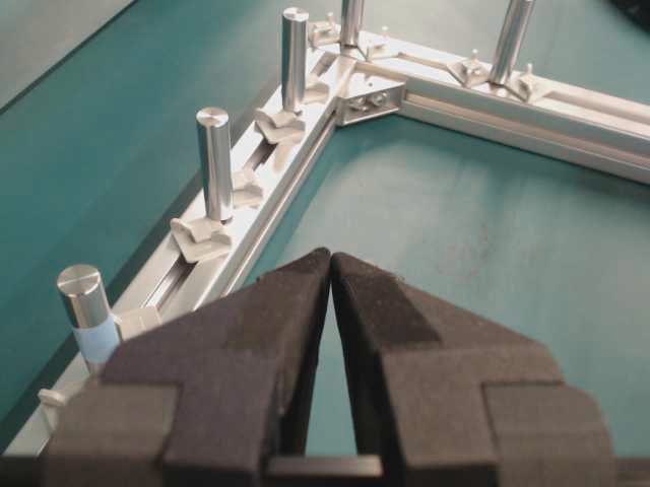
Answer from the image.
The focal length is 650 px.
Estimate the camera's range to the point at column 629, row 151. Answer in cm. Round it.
34 cm
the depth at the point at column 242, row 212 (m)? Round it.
0.27 m
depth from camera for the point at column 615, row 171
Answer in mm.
346 mm
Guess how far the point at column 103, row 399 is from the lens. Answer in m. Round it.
0.07 m
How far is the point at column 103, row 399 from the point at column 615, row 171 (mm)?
334 mm
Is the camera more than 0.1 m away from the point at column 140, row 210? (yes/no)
Yes
